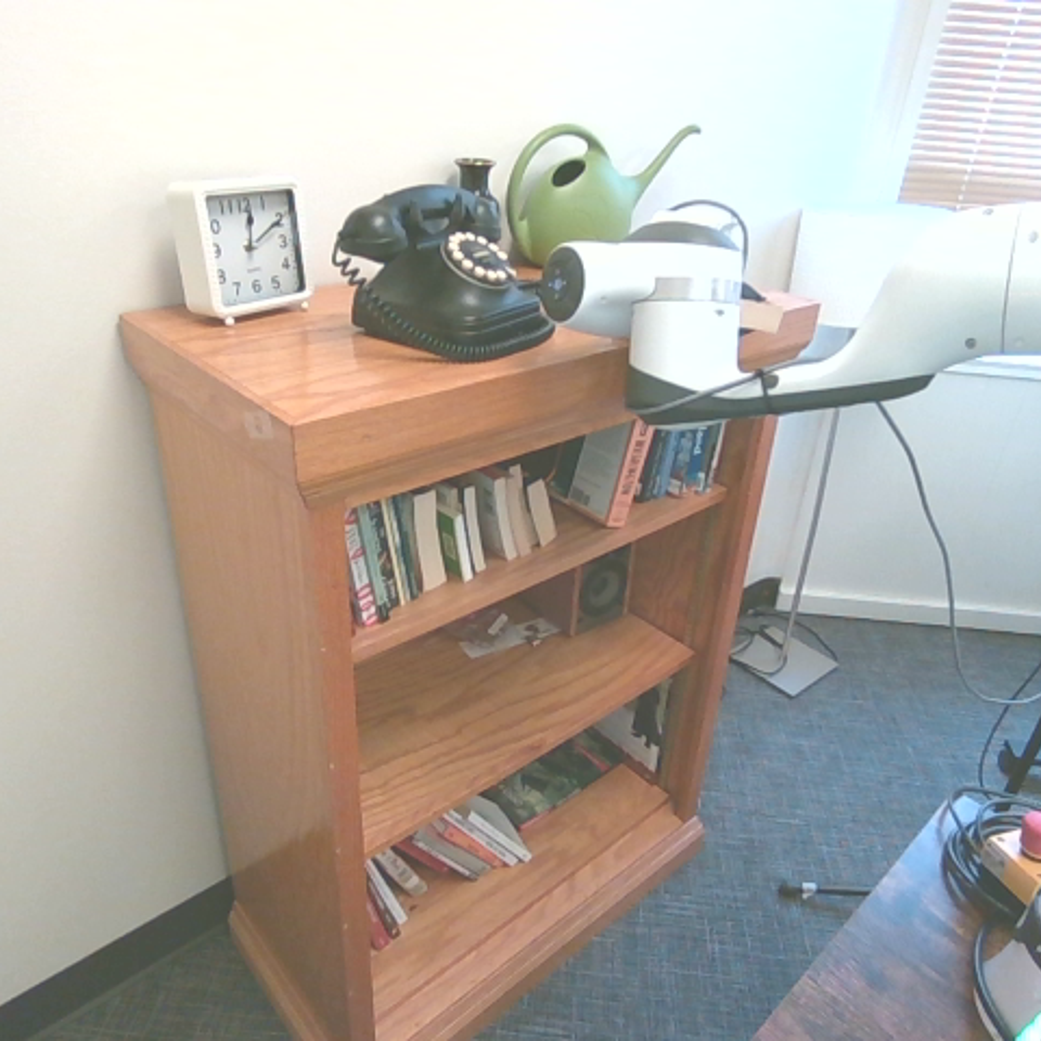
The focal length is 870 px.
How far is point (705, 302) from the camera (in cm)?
74.6
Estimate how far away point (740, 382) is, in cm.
74.5
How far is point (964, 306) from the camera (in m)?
0.626
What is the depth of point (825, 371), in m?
0.703
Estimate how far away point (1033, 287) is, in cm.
60.0
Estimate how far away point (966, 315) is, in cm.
62.8
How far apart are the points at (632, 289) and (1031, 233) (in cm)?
30.0
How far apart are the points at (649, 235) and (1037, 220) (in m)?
0.295
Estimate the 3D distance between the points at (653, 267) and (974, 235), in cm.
24.5
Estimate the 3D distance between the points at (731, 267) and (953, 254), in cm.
17.8
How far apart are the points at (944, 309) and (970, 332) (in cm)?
2.6
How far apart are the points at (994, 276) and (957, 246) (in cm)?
3.5
